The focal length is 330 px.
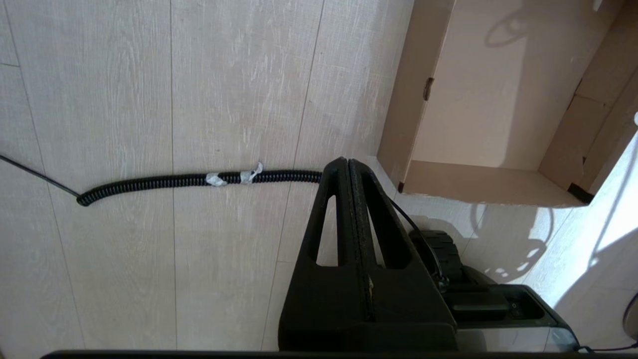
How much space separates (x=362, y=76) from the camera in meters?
0.51

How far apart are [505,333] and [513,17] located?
18.20 inches

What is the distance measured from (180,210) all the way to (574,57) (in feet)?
2.36

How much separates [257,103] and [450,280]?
1.424 ft

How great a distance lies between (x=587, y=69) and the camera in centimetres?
52.9

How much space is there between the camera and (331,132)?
0.55m

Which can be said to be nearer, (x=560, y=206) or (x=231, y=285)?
(x=560, y=206)

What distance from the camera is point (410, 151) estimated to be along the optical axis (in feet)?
1.46

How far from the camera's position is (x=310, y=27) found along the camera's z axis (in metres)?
0.47

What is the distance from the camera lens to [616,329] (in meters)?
0.88

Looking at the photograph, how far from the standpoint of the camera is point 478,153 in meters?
0.59

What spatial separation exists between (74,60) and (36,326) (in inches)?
24.17

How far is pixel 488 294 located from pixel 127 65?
0.64 m

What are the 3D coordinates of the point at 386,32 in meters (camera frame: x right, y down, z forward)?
(0.103, -0.225, 0.484)

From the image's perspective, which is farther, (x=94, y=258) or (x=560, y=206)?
(x=94, y=258)

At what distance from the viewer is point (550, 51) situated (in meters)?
0.51

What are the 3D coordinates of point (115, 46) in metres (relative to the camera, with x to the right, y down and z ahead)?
(-0.288, -0.194, 0.459)

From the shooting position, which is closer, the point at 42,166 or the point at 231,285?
the point at 42,166

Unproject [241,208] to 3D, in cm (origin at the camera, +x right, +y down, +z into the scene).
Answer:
(-14.2, 4.8, 60.7)

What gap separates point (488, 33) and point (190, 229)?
0.61 meters

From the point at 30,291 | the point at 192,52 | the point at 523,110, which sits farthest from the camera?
the point at 30,291

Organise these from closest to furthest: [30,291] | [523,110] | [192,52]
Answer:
[192,52] → [523,110] → [30,291]

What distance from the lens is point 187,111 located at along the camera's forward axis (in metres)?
0.51
